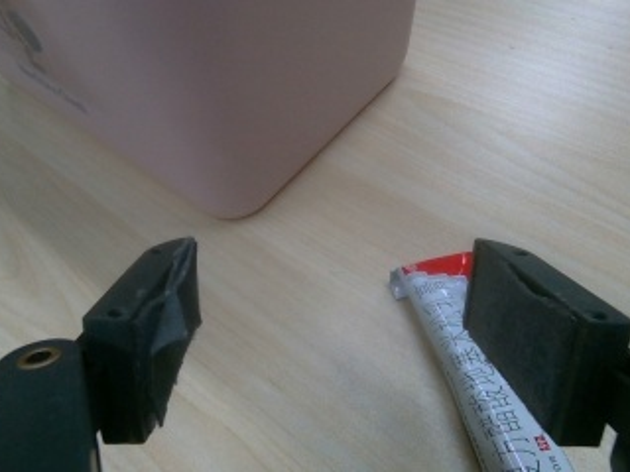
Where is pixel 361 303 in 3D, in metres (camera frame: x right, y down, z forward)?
(0.017, 0.026, 0.164)

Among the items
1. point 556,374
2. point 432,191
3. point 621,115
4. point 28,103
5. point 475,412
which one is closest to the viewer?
point 556,374

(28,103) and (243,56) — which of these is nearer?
(243,56)

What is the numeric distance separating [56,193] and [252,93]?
0.405ft

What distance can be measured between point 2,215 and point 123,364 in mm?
179

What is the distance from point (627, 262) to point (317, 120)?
0.134m

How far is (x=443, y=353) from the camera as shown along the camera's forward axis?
14.0 cm

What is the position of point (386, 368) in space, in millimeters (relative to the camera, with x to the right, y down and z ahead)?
(25, 46, 150)

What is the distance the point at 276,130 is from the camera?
0.538 feet

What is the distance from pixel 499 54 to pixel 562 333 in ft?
0.720

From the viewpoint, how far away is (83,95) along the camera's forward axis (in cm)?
17.5

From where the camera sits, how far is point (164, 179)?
19.1cm

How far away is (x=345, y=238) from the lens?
0.180 meters

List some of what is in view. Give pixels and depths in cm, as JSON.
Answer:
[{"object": "tube", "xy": [477, 384], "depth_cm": 13.0}]

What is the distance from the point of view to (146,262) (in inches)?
3.22

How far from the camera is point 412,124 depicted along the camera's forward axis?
0.215 m

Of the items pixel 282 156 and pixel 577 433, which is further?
pixel 282 156

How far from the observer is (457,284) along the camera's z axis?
0.152 meters
